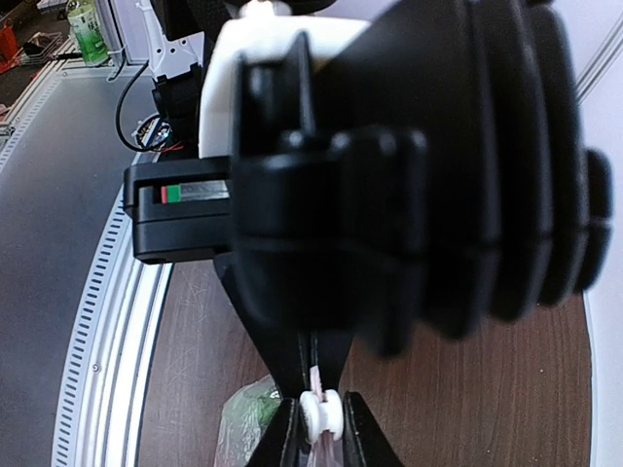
pixel (67, 285) depth (from camera) ... 38 centimeters.
further back: pixel (103, 279) or pixel (92, 173) ... Pixel (92, 173).
distance between pixel (103, 279) and pixel (158, 219) ... 41 centimeters.
